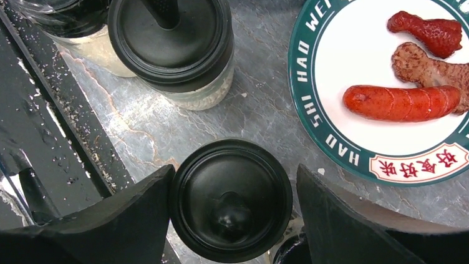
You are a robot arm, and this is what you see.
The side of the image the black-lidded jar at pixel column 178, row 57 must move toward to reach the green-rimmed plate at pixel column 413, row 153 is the right.
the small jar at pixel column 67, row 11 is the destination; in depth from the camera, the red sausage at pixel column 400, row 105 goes closer
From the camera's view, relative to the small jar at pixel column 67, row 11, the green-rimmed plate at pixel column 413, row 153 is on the right.
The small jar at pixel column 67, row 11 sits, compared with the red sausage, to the left in the photo.
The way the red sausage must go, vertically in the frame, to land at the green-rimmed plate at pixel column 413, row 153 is down.
